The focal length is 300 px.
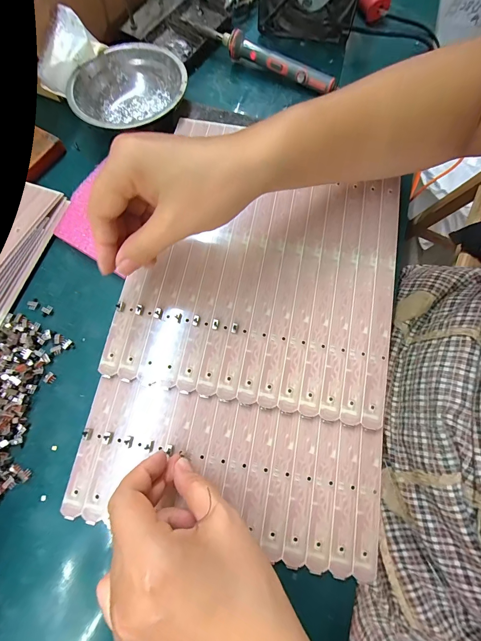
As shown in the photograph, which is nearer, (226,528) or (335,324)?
(226,528)

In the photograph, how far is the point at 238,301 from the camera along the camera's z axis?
26.8cm

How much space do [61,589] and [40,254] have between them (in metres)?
0.285

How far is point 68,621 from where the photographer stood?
0.214 m

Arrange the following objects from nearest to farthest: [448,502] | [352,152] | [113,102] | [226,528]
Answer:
[226,528]
[352,152]
[448,502]
[113,102]

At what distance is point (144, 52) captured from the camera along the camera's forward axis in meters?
0.345

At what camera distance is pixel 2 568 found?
0.224 meters

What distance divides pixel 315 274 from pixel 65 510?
0.282 metres

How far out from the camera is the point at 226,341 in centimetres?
25.9

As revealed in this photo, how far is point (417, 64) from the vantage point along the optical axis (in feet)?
0.730

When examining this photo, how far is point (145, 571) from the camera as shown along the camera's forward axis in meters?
0.140

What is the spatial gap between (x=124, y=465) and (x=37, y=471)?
7.3cm

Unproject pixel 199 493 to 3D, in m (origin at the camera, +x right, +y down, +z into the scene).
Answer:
(-0.027, 0.113, 0.194)

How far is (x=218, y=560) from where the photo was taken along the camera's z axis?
0.513 feet

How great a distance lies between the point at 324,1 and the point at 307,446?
503 millimetres

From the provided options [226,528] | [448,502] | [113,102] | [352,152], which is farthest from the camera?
[113,102]

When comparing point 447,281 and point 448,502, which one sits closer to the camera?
point 448,502

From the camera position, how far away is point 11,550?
22.7 cm

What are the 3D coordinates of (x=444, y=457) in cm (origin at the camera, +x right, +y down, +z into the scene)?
(18.6, 12.5, 27.2)

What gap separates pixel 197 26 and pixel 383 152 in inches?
12.54

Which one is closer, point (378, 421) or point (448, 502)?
point (378, 421)

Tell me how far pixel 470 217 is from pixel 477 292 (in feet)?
1.322

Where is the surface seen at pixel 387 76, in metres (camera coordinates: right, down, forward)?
(0.110, -0.183, 0.223)
